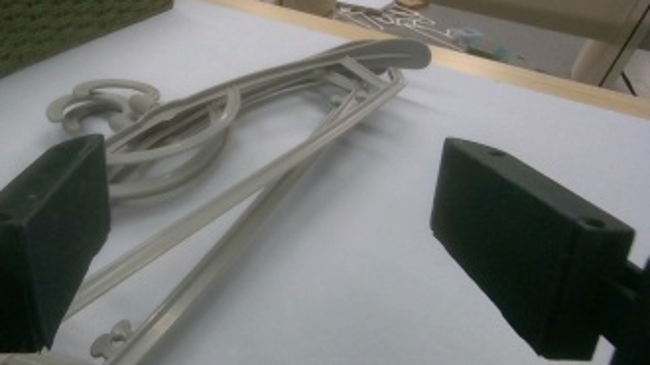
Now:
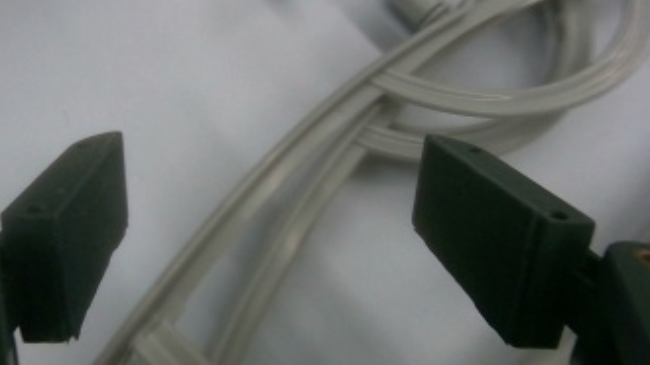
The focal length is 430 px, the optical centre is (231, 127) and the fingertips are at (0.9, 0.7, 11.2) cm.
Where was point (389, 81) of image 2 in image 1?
[111, 156]
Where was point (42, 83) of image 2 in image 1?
out of view
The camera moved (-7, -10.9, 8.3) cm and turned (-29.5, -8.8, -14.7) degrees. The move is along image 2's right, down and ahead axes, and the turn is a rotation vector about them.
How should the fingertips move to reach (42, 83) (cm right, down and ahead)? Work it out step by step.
Match in image 1: out of view, so can't triangulate
Depth ≈ 17.9 cm
Right of the camera = (x - centre x) · depth / focal length = (42 - 231) · 17.9 / 430 = -7.9 cm
Down from the camera = (y - centre y) · depth / focal length = (83 - 127) · 17.9 / 430 = -1.8 cm
From the fingertips = (right, down, depth) - fingertips = (-7.9, -1.8, 17.9) - (0.9, 0.7, 11.2) = (-8.8, -2.5, 6.7) cm
Is that point where the fingertips would close? no
